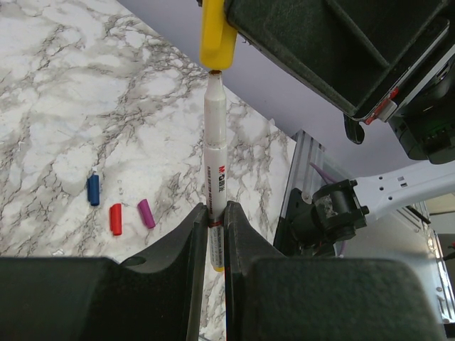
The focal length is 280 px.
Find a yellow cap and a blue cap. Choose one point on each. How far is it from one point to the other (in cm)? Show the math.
Yellow cap: pixel (218, 35), depth ≈ 7.9 cm
Blue cap: pixel (94, 180), depth ≈ 36.6 cm
Gap in the image plane ≈ 18.3 cm
Depth gap = 36.6 - 7.9 = 28.7 cm
Distance = sqrt(gap in the image plane^2 + depth gap^2) = sqrt(18.3^2 + 28.7^2) = 34.0 cm
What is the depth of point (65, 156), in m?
0.37
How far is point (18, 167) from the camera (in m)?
0.33
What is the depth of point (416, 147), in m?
0.24
